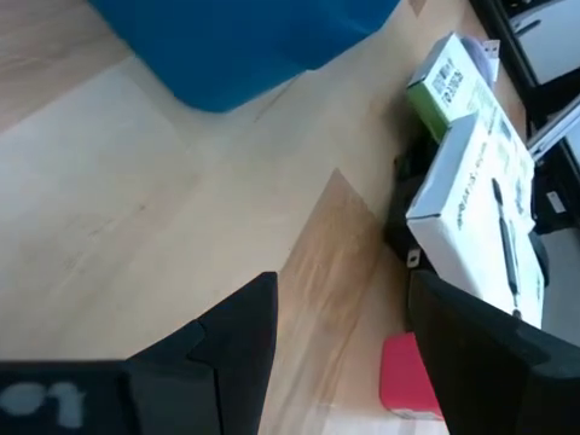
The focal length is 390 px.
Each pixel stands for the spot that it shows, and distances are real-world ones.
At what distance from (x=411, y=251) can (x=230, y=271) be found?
0.097m

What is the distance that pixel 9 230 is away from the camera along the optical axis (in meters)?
0.094

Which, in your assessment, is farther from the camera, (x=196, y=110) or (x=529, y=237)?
(x=529, y=237)

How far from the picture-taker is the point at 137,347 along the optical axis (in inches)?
4.17

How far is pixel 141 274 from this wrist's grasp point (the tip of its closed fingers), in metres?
0.058

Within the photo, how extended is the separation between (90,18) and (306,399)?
14.4 cm

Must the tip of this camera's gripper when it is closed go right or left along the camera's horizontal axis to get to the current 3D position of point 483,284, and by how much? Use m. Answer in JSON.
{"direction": "right", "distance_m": 0.063}

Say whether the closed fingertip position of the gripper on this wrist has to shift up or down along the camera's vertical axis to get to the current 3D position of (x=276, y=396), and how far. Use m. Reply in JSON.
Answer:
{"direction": "down", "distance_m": 0.040}

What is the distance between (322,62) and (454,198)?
0.080 meters

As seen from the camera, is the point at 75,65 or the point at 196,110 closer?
the point at 75,65

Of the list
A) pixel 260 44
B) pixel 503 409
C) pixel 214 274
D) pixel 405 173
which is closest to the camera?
pixel 503 409

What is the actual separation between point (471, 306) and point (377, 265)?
11.4cm

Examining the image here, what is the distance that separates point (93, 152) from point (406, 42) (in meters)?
0.273

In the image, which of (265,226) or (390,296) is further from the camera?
(390,296)

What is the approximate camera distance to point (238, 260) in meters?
0.136

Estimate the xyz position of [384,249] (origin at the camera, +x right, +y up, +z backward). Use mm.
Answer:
(50, -17, -201)

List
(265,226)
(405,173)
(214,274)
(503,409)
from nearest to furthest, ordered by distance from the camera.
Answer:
(503,409)
(214,274)
(265,226)
(405,173)

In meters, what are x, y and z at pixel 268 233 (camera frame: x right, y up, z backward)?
(-0.008, -0.006, -0.149)

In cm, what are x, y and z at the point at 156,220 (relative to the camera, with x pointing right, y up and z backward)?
(-4.0, -0.1, -12.0)

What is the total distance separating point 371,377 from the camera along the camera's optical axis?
16.7cm

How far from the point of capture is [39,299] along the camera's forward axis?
9.4 cm

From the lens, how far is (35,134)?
104mm

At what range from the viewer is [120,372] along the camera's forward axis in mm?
36

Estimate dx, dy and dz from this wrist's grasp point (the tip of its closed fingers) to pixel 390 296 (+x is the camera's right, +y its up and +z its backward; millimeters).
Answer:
(34, -20, -84)

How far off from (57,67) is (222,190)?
0.195ft

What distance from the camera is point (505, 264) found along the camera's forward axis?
0.180m

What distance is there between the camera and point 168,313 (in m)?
0.114
